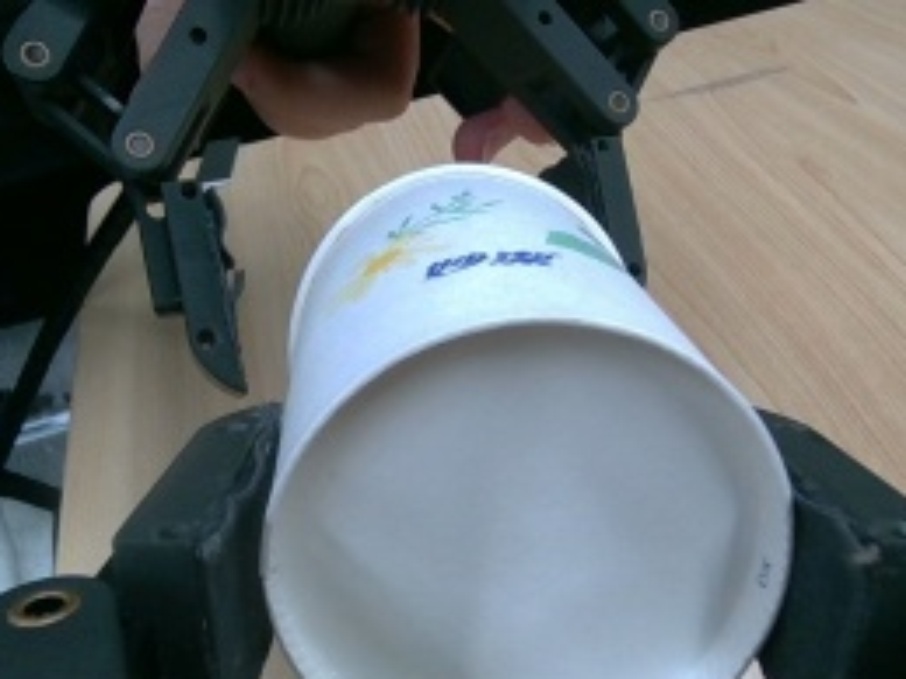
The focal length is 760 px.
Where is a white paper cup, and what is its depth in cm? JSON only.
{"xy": [526, 551], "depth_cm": 7.8}
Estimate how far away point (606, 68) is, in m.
0.165
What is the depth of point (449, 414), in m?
0.072
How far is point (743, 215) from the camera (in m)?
0.335
